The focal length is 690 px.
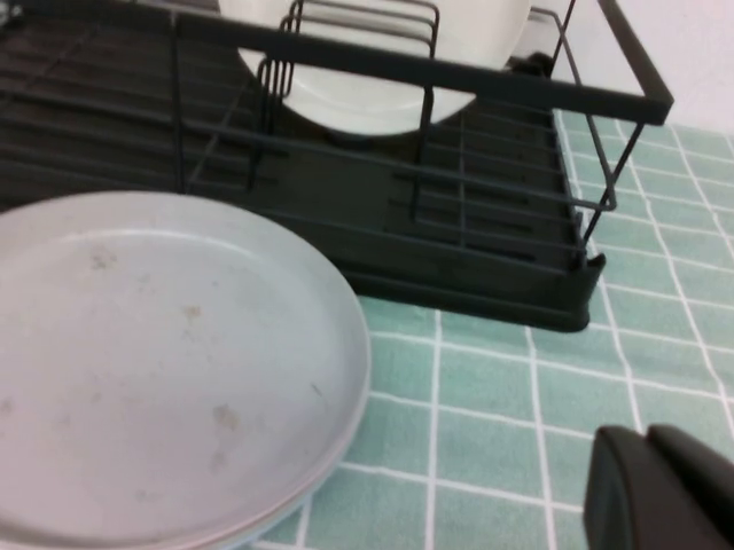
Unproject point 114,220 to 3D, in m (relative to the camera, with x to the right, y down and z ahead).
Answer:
(-0.122, -0.031, 0.348)

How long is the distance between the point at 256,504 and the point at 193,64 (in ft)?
1.205

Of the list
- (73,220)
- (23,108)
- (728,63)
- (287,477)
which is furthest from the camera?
(728,63)

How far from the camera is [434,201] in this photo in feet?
1.397

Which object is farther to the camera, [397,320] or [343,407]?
[397,320]

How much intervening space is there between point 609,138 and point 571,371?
27.9cm

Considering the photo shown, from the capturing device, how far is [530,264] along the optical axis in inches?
14.53

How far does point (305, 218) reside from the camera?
371 millimetres

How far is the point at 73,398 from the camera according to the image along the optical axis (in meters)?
0.282

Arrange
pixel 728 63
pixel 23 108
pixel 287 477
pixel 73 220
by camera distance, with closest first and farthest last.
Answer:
pixel 287 477
pixel 73 220
pixel 23 108
pixel 728 63

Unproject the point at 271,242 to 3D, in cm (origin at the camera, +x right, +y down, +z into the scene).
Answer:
(-4.4, -2.1, 35.2)

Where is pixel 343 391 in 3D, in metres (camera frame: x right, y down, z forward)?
(-0.006, 0.046, 0.292)

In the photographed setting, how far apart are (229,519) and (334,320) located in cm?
10.5

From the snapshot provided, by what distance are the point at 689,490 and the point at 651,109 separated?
25.0 centimetres

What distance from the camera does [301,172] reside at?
1.404ft

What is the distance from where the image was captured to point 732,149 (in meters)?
0.591

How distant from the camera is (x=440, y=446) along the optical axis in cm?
30.5

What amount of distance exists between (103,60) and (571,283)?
1.177 feet

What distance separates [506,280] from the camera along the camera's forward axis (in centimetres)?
37.8

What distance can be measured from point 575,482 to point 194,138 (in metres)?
0.299

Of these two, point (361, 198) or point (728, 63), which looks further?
point (728, 63)

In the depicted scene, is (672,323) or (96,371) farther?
(672,323)

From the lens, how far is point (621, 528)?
9.4cm
